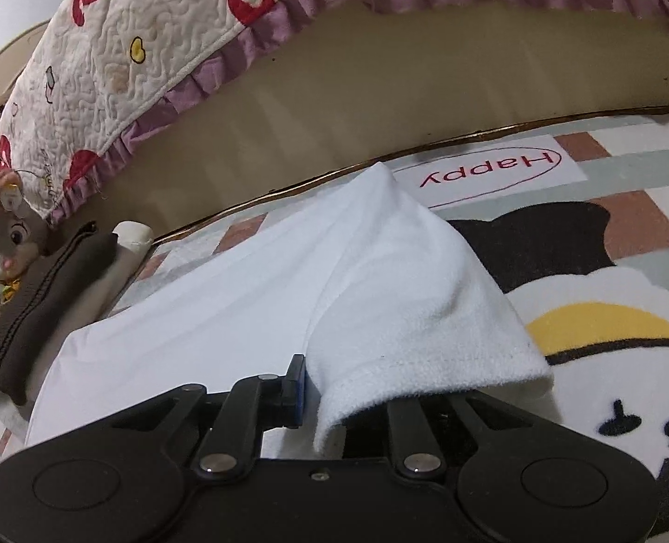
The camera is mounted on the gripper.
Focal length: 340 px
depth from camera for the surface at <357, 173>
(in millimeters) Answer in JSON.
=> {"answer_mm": 418}
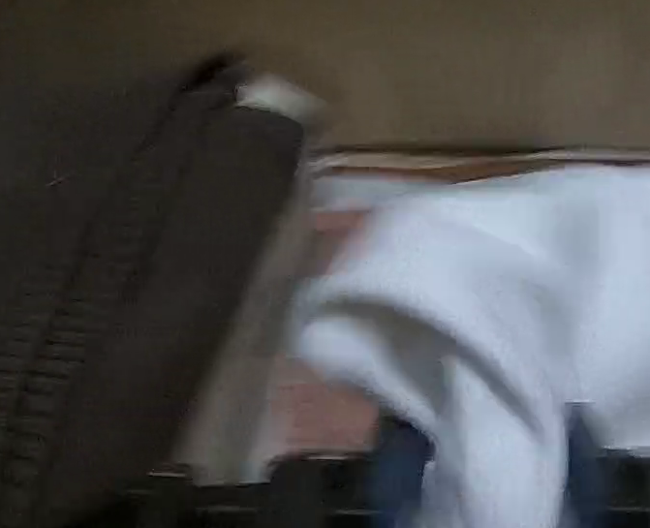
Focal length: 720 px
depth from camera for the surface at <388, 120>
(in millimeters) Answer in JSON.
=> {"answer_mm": 508}
